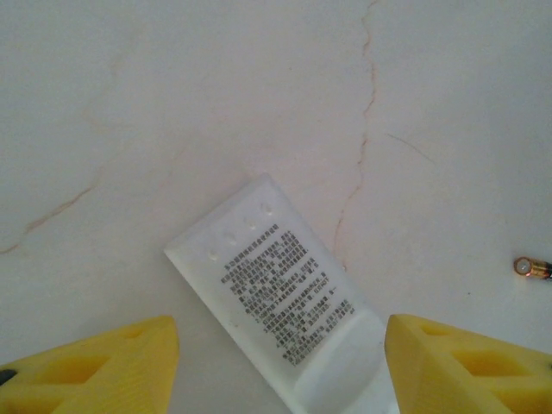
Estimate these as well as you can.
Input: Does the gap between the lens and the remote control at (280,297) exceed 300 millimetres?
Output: No
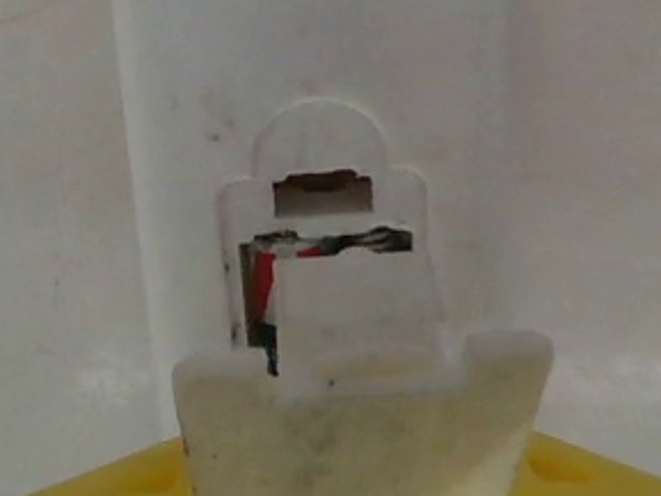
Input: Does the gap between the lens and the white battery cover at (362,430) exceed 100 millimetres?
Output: No
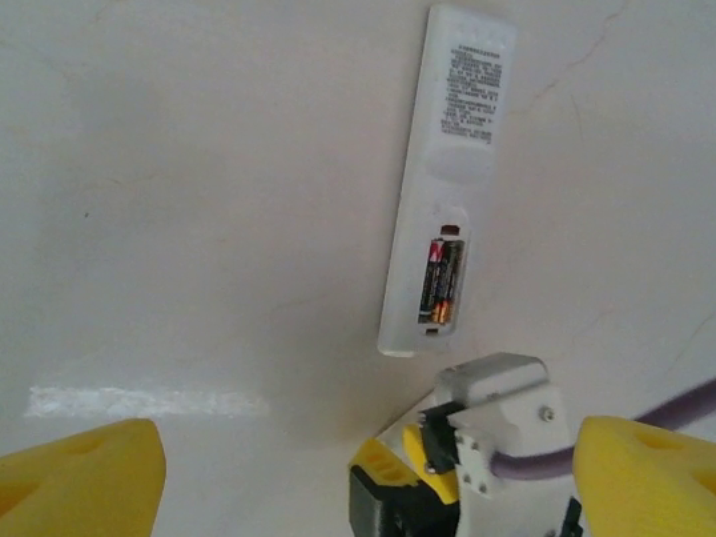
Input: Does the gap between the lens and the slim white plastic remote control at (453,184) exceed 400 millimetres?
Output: No
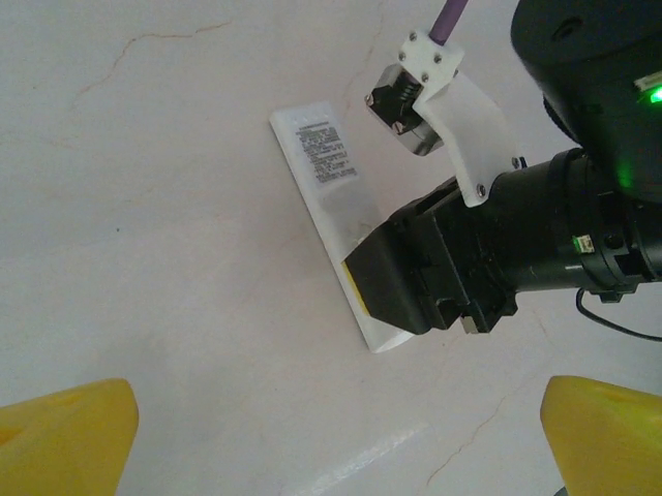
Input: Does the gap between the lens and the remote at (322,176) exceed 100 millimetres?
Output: Yes
